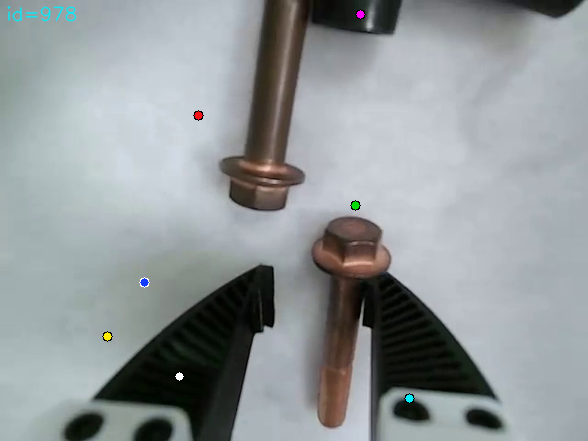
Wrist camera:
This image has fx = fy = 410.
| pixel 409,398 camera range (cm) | 8 |
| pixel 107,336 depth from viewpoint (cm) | 14 |
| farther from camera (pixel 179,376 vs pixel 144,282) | pixel 144,282 |
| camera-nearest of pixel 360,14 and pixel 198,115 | pixel 360,14 |
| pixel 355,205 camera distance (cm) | 12 |
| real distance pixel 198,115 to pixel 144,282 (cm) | 6 |
